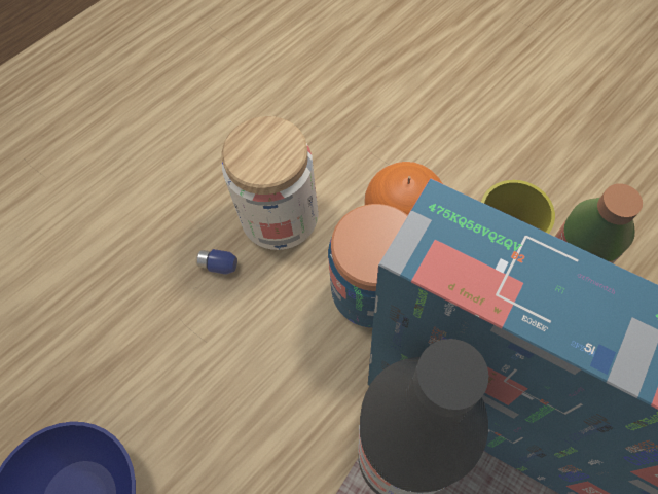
Out of the point at (165, 270) and the bottle at (425, 420), closest to the camera is the bottle at (425, 420).
The distance from the camera to the plug at (217, 260) is five hundred eighty-nine millimetres.
The camera sees the point at (606, 70) at a depth of seven hundred millimetres.
